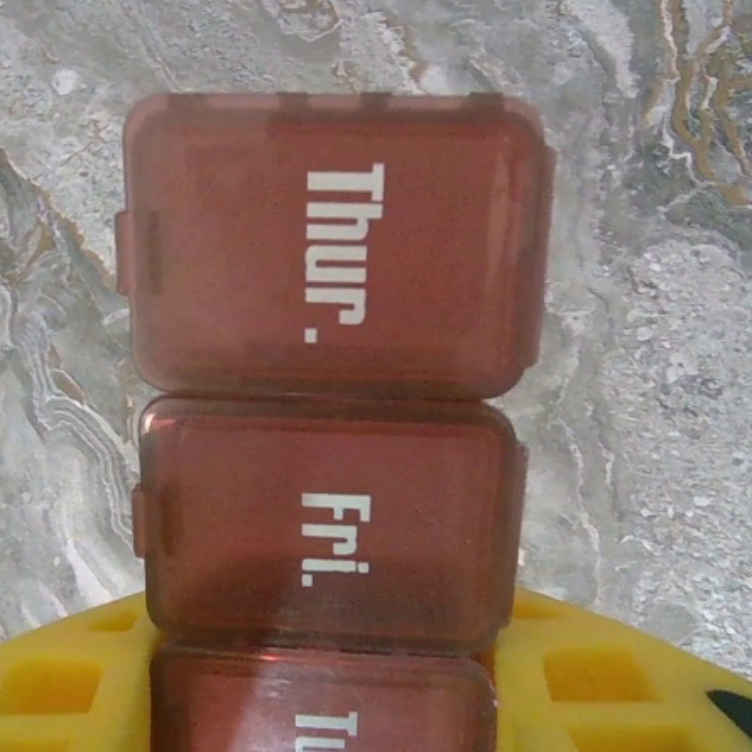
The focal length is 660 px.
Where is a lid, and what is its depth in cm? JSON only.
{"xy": [316, 244], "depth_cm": 6.1}
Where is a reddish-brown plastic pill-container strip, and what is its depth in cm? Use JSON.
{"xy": [261, 712], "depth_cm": 7.0}
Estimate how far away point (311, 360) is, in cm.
6.4
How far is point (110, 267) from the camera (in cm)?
22.6
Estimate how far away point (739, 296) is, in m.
0.174
